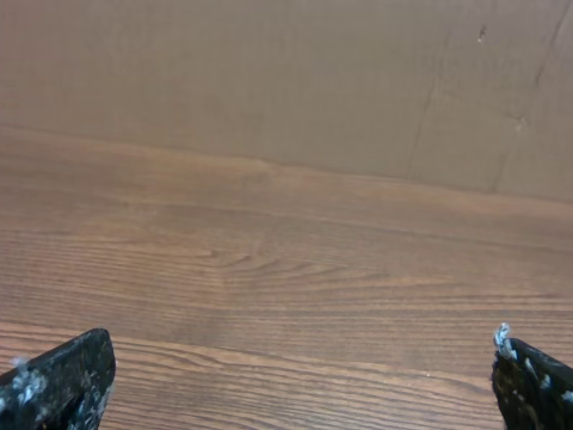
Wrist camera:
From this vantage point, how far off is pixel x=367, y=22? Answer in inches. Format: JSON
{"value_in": 20.2}

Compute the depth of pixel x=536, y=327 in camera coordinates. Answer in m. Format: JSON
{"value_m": 0.346}

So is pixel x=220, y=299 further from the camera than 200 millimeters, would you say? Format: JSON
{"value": true}

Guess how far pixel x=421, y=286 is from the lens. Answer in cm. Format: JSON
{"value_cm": 38.3}

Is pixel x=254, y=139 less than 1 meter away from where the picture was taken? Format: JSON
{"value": true}

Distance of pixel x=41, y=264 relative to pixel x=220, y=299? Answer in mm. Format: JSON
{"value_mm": 168}

